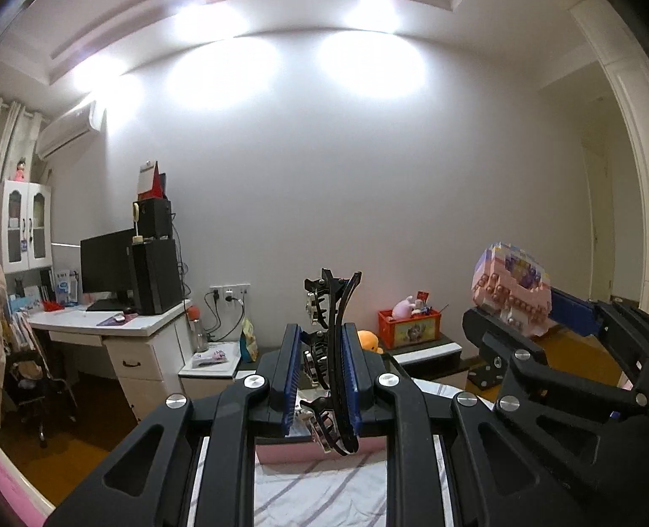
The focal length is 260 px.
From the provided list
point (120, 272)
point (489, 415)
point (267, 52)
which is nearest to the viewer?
point (489, 415)

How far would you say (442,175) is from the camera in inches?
59.24

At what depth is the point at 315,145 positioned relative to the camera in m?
1.407

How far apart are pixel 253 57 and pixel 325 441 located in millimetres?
1964

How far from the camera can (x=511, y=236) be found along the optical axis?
5.269 feet

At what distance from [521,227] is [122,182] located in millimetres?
2952

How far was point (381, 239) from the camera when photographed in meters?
1.497

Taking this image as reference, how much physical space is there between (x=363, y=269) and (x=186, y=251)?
41.57 inches

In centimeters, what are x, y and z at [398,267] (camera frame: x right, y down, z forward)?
(44.9, 2.3, 152.4)

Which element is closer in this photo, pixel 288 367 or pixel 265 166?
pixel 288 367

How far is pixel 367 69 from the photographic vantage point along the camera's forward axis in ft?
4.547

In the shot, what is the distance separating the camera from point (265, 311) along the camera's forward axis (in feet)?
4.804

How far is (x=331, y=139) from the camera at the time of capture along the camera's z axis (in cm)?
141.3

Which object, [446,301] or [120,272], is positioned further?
[446,301]

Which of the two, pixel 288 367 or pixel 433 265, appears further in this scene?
pixel 433 265

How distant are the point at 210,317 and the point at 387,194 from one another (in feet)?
4.218

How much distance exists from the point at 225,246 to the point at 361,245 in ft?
2.578

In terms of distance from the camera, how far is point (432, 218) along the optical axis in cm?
152.0

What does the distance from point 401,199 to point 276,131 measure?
85.2 cm

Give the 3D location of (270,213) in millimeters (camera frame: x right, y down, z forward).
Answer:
(-303, -282, 1417)

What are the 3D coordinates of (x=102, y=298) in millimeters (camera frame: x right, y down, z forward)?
(-1536, 246, 1295)

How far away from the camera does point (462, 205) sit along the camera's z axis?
1.537 metres

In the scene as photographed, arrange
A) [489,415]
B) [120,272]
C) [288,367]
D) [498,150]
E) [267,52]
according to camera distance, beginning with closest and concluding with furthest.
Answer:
[489,415] → [288,367] → [120,272] → [267,52] → [498,150]
